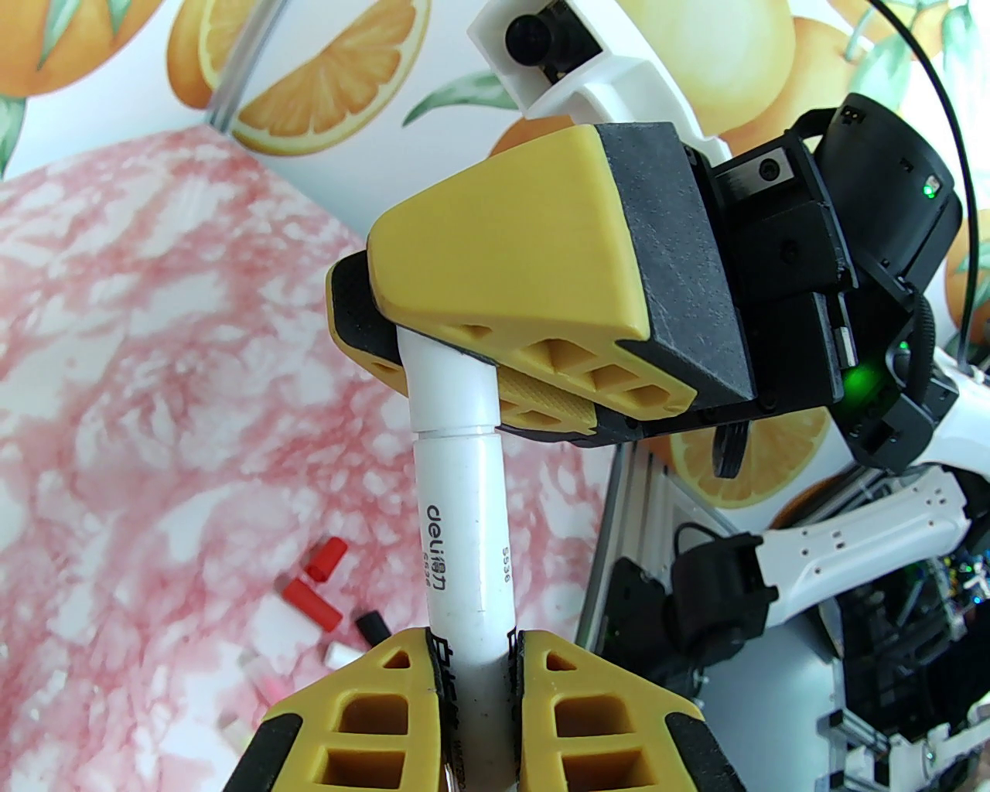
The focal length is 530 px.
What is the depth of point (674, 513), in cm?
60.7
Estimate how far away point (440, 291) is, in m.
0.073
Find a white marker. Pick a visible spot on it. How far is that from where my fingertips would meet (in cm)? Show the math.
Where the fingertips would meet: at (453, 639), depth ≈ 9.2 cm
White marker: at (455, 414), depth ≈ 8.1 cm
Forward = object depth - fingertip depth = 8.1 - 9.2 = -1.1 cm
Right of the fingertips ≈ 0.1 cm
Down from the fingertips ≈ -4.3 cm
Straight-line distance = sqrt(forward^2 + right^2 + down^2) = sqrt((-1.1)^2 + 0.1^2 + (-4.3)^2) = 4.4 cm
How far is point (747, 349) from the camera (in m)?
0.098
